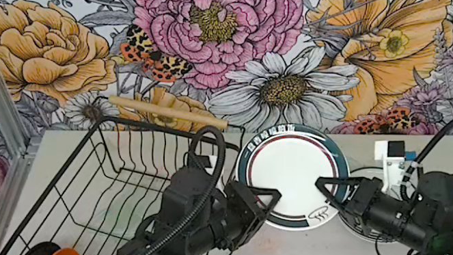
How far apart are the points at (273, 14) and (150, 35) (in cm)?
25.5
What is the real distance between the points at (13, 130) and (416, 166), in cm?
92.4
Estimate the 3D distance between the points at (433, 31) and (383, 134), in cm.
29.3
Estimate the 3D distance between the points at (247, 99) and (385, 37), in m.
0.326
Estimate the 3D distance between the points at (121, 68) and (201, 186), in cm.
58.2
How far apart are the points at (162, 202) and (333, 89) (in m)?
0.656
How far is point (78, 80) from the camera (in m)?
1.153
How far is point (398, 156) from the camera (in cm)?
79.2
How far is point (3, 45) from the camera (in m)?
1.081
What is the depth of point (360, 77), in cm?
115.0
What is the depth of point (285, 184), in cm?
82.2
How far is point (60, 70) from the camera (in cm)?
113.2
